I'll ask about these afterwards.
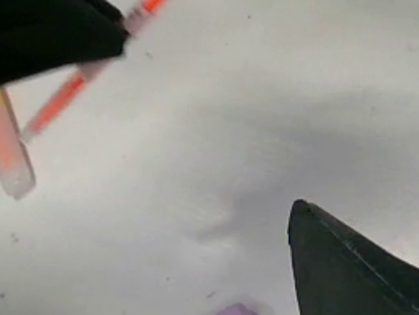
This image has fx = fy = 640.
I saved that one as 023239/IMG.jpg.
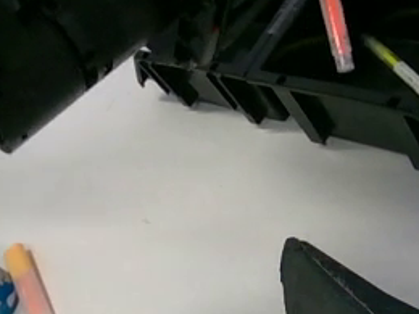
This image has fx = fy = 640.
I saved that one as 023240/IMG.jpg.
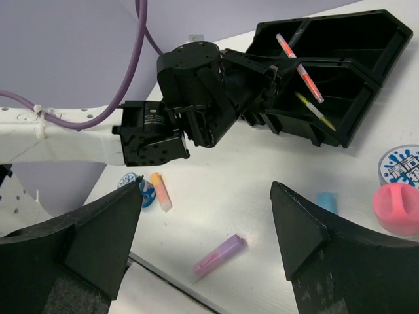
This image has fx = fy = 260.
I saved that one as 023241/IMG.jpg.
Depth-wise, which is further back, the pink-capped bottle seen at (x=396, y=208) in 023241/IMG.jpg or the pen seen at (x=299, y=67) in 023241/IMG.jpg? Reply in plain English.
The pen sits farther back.
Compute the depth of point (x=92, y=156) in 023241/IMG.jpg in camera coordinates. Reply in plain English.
Looks like 31.1 centimetres.
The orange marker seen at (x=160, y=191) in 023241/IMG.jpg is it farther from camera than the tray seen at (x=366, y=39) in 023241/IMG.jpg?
yes
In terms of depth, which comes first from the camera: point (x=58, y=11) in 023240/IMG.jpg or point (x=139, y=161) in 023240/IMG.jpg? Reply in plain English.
Point (x=58, y=11) in 023240/IMG.jpg is closer to the camera.
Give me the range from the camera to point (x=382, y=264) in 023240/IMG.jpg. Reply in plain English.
Roughly 42.7 centimetres from the viewpoint.
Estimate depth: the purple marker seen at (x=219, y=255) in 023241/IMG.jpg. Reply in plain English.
Maybe 42.6 centimetres.
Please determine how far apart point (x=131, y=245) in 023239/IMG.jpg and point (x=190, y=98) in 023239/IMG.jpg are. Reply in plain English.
About 10.1 centimetres apart.
